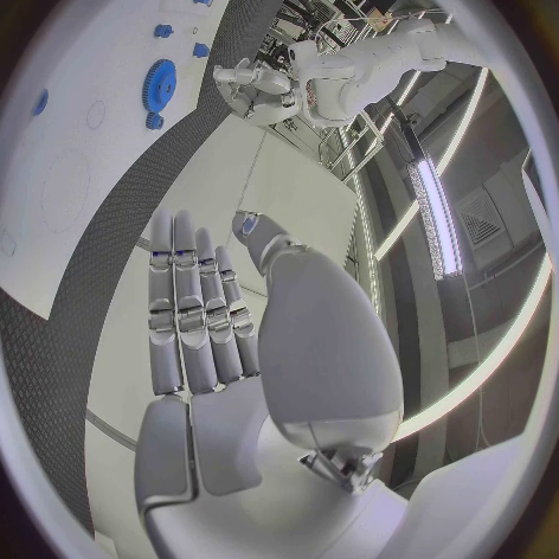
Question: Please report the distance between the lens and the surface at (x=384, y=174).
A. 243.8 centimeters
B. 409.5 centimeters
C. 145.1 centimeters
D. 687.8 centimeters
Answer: A

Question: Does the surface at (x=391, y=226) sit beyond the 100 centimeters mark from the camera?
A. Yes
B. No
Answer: A

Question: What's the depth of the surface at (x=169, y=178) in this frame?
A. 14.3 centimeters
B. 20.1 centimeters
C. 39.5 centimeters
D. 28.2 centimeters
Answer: D

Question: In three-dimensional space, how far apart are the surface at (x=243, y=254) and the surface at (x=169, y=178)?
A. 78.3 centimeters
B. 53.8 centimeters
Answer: A

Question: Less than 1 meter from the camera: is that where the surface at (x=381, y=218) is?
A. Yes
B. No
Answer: B

